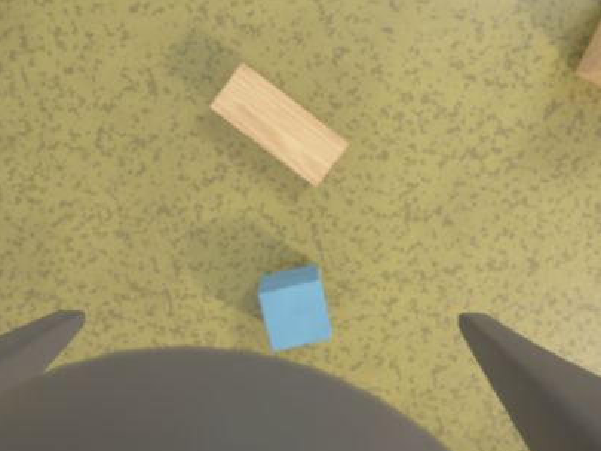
The forward distance from the fingertips along the gripper's pointing direction to the block at (294,307) is 236 mm.
Along where the gripper points, the separation between its tips and the block at (279,125) is 246 mm.
The camera sees the point at (51,233) at a depth of 429 mm.
In gripper coordinates, the offset from the fingertips to the point at (343,123) is 30 mm right, 45 mm up and 272 mm forward.
